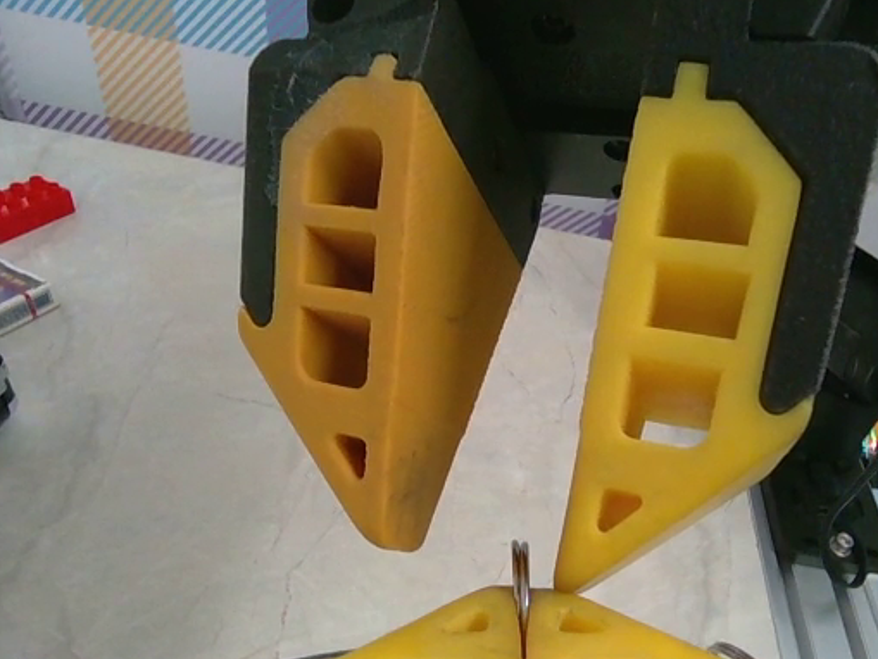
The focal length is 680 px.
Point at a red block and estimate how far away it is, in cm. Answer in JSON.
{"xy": [12, 211], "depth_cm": 48.9}
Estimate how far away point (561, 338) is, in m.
0.51
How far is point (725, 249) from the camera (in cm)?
7.6
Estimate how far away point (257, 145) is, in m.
0.09
